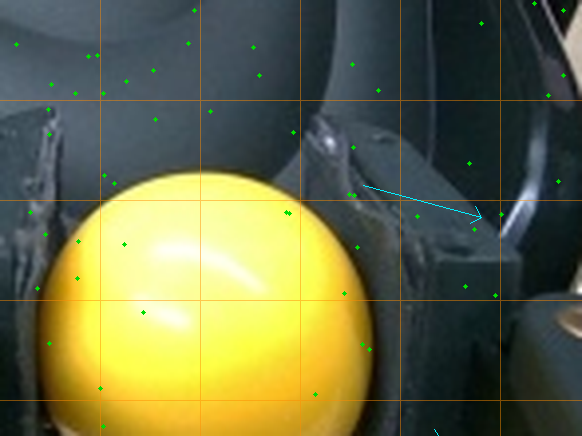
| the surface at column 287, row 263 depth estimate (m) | 0.085 |
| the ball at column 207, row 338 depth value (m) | 0.081 |
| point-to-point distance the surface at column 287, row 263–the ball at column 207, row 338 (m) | 0.011 |
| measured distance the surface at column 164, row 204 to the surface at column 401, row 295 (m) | 0.024 |
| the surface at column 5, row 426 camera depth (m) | 0.076 |
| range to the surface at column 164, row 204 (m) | 0.087 |
